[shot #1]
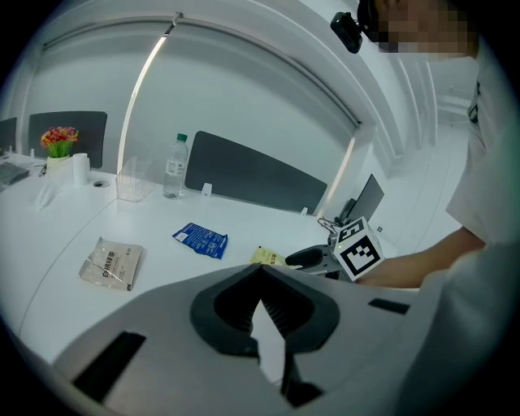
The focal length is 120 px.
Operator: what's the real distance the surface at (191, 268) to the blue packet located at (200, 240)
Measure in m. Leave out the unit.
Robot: 0.076
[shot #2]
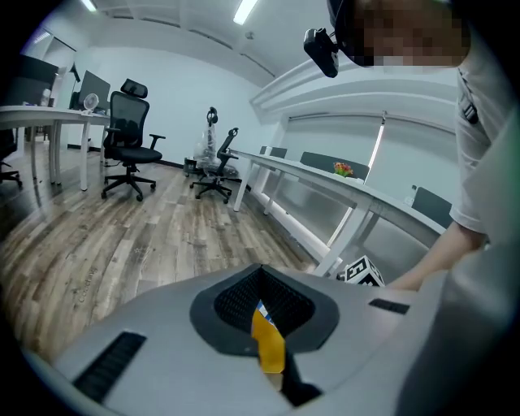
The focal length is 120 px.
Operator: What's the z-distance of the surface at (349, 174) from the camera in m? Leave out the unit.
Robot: 0.880
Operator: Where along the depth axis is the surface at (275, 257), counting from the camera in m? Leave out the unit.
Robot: 1.026
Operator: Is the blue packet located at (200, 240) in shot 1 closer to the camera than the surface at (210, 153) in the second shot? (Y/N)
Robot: Y
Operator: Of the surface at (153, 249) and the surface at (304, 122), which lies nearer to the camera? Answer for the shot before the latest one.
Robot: surface at (153, 249)
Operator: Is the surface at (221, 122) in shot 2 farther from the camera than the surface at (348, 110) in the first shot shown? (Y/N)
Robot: Y
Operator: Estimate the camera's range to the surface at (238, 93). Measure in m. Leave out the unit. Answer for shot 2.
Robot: 2.232
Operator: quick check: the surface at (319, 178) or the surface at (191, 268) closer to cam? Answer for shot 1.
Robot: surface at (191, 268)
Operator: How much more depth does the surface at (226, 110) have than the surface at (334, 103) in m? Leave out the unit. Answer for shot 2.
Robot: 1.120
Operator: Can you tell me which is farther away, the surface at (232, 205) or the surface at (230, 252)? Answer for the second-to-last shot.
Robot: surface at (232, 205)
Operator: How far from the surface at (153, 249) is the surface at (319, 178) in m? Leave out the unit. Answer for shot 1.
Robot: 1.206
